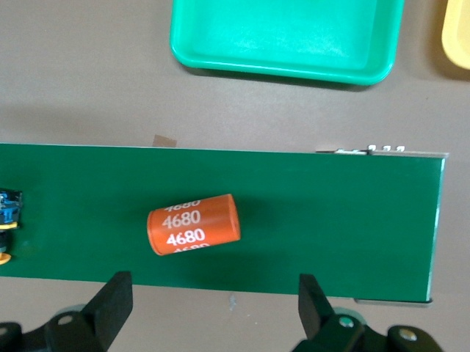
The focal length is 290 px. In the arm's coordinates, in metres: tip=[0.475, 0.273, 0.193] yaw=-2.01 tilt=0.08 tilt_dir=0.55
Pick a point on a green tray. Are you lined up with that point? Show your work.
Green tray: at (338, 40)
Spot straight below the gripper: (230, 239)
Gap right in the picture ≈ 0.123 m
Gap up in the picture ≈ 0.208 m
Picture right, in the arm's axes = (cos(yaw), sin(yaw)) = (cos(-2.01), sin(-2.01)) = (-0.425, -0.905)
Picture up, in the arm's axes = (-sin(yaw), cos(yaw)) = (0.905, -0.425)
Move = gap right × picture right + gap up × picture up = 0.123 × (-0.425, -0.905) + 0.208 × (0.905, -0.425) = (0.136, -0.200) m
New position = tip + move = (0.475, 0.273) + (0.136, -0.200) = (0.611, 0.073) m
Distance to move = √(0.136² + (-0.200)²) = 0.242 m
Lined up (within 0.02 m)? 0.242 ≥ 0.02, so no
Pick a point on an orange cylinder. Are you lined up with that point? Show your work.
Orange cylinder: at (204, 223)
Spot straight below the gripper: (230, 239)
Gap right in the picture ≈ -0.022 m
Gap up in the picture ≈ 0.015 m
Picture right, in the arm's axes = (cos(yaw), sin(yaw)) = (cos(-2.01), sin(-2.01)) = (-0.425, -0.905)
Picture up, in the arm's axes = (-sin(yaw), cos(yaw)) = (0.905, -0.425)
Move = gap right × picture right + gap up × picture up = -0.022 × (-0.425, -0.905) + 0.015 × (0.905, -0.425) = (0.023, 0.014) m
New position = tip + move = (0.475, 0.273) + (0.023, 0.014) = (0.498, 0.287) m
Distance to move = √(0.023² + 0.014²) = 0.027 m
Lined up (within 0.02 m)? 0.027 ≥ 0.02, so no
